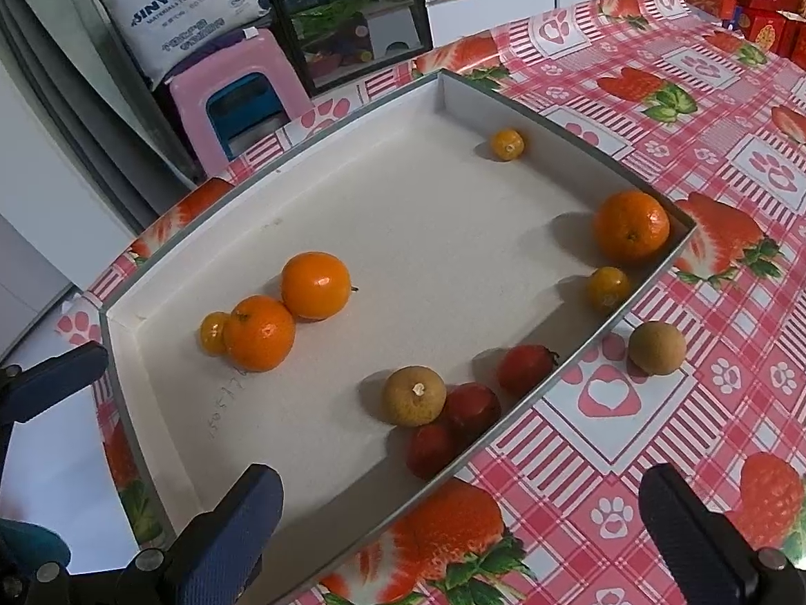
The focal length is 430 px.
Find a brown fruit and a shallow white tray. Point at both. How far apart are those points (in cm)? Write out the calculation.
Brown fruit: pixel (414, 394), depth ≈ 17.1 cm
Shallow white tray: pixel (467, 254), depth ≈ 23.0 cm
Offset across the image ≈ 7.4 cm
Depth offset = 23.0 - 17.1 = 5.9 cm
Straight-line distance = √(offset across the image² + depth offset²) = √(7.4² + 5.9²) = 9.5 cm
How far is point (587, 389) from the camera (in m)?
0.194
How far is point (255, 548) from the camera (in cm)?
8.5
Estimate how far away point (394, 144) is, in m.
0.279
